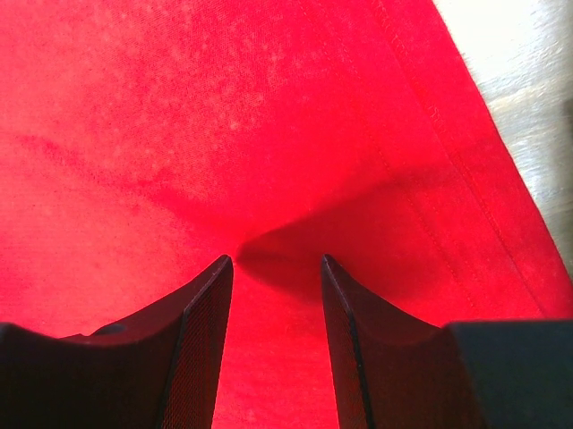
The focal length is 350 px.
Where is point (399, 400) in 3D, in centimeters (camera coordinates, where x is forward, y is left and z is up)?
(5.3, -1.7, -2.8)

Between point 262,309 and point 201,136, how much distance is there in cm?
8.3

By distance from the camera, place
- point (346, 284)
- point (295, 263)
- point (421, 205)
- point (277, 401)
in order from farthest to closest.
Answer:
point (277, 401) → point (295, 263) → point (421, 205) → point (346, 284)

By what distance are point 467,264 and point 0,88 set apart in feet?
0.738

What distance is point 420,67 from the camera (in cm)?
11.5

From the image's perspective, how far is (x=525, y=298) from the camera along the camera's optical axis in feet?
0.424

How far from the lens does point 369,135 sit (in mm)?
126

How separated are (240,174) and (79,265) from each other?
114 millimetres

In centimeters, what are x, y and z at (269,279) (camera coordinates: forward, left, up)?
(15.8, 0.9, -2.8)

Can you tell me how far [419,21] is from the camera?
0.111 m

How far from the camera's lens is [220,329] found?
124 mm

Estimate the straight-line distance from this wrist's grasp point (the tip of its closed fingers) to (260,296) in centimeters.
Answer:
2.3

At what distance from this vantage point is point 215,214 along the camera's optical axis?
6.10 inches

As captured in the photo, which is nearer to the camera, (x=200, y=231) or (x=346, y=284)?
(x=346, y=284)

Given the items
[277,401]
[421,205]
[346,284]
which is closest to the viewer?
[346,284]

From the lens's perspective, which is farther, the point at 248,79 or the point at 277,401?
the point at 277,401

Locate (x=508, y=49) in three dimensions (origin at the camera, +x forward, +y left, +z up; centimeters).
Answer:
(11.0, -6.9, 5.3)

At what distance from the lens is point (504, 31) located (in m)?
0.109

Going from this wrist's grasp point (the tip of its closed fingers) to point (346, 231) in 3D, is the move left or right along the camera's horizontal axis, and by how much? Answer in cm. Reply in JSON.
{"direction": "right", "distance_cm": 2.9}

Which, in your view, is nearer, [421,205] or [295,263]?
[421,205]

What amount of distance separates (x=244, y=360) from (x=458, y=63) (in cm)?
16.0

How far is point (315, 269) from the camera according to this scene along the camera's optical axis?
15.0cm

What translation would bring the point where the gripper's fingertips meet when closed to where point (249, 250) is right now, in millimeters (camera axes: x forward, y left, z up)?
(7, 12, 4)

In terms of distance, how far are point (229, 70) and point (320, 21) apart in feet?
0.124

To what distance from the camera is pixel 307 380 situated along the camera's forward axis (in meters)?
0.171

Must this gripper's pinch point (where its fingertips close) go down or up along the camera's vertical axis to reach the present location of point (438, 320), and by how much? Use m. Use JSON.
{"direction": "down", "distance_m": 0.023}

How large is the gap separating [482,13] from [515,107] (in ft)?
0.103
